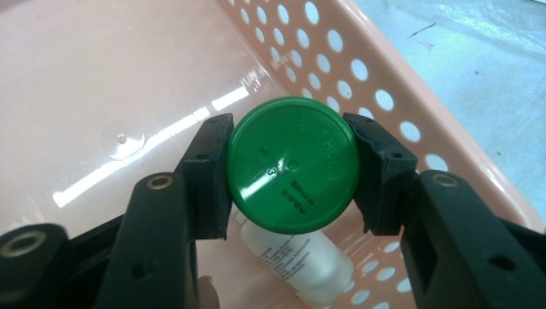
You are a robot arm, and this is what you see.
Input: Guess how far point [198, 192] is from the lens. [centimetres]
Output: 7.9 cm
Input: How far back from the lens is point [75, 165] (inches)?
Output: 6.2 in
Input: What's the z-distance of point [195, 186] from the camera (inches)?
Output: 3.1 in
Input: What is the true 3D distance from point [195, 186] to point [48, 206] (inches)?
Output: 4.9 in
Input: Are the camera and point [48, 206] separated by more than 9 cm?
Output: yes
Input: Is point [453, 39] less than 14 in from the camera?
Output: yes
